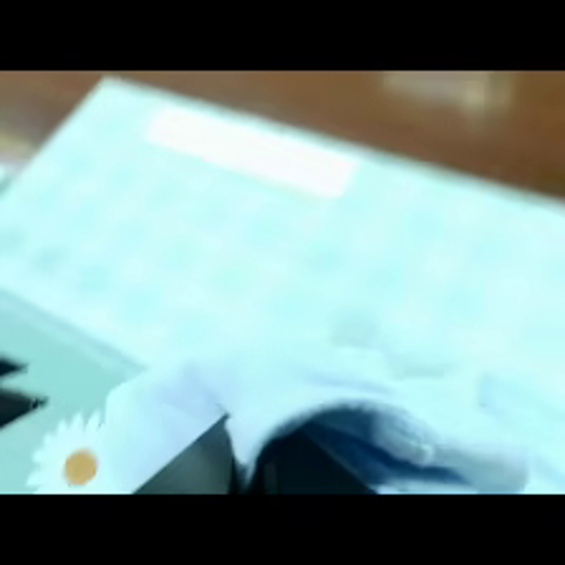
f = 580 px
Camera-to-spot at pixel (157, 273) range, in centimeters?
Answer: 67.0
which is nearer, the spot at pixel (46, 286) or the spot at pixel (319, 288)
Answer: spot at pixel (319, 288)
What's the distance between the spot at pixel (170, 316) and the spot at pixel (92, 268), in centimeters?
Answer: 13.3
